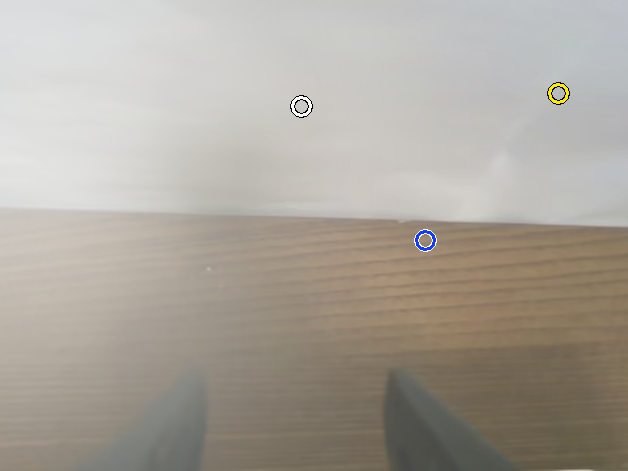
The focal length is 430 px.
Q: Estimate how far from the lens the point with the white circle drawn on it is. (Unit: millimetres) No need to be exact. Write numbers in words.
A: one hundred ninety-two millimetres
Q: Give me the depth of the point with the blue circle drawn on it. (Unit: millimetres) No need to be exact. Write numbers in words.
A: two hundred sixty-one millimetres
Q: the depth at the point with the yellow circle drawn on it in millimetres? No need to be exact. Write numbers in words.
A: one hundred ninety-five millimetres
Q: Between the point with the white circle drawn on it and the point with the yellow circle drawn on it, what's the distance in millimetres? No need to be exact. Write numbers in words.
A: one hundred fifteen millimetres
